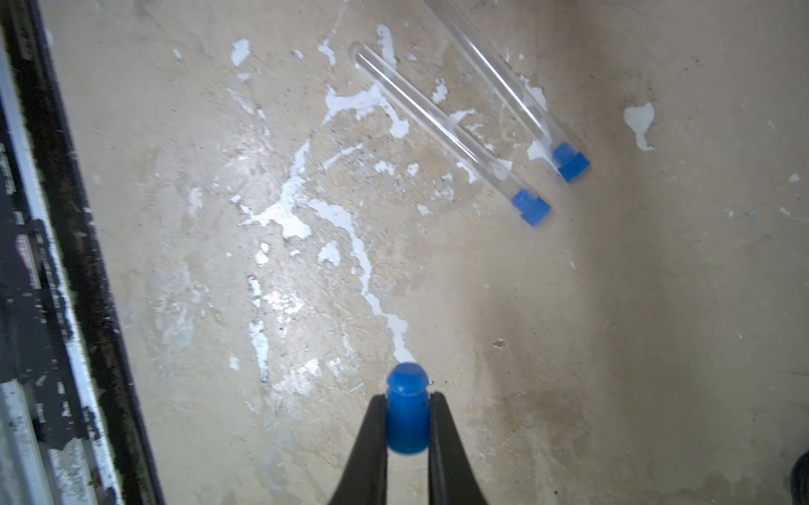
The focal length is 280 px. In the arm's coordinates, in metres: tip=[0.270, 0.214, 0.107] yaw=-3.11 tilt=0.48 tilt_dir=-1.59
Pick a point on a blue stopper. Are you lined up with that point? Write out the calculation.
Blue stopper: pixel (408, 397)
Where the gripper would land: (404, 413)
Error right in the picture ≈ 0.000 m
Error up in the picture ≈ 0.010 m
Picture right, in the arm's axes = (cos(yaw), sin(yaw)) = (cos(-3.11), sin(-3.11)) = (-1.000, -0.032)
Picture up, in the arm's axes = (-sin(yaw), cos(yaw)) = (0.032, -1.000)
Move = error right × picture right + error up × picture up = 0.000 × (-1.000, -0.032) + 0.010 × (0.032, -1.000) = (0.000, -0.010) m
New position = tip + move = (0.270, 0.214) + (0.000, -0.010) = (0.270, 0.204) m
Length of the move = √(0.000² + (-0.010)²) = 0.010 m
Lined up (within 0.02 m)? 0.010 < 0.02, so yes
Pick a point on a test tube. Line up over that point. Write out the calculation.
Test tube: pixel (470, 153)
Where the gripper would land: (404, 413)
Error right in the picture ≈ 0.046 m
Error up in the picture ≈ 0.115 m
Picture right, in the arm's axes = (cos(yaw), sin(yaw)) = (cos(-3.11), sin(-3.11)) = (-1.000, -0.032)
Picture up, in the arm's axes = (-sin(yaw), cos(yaw)) = (0.032, -1.000)
Move = error right × picture right + error up × picture up = 0.046 × (-1.000, -0.032) + 0.115 × (0.032, -1.000) = (-0.042, -0.116) m
New position = tip + move = (0.270, 0.214) + (-0.042, -0.116) = (0.228, 0.098) m
Length of the move = √((-0.042)² + (-0.116)²) = 0.123 m
Lined up before moving (within 0.02 m)? 0.123 ≥ 0.02, so no
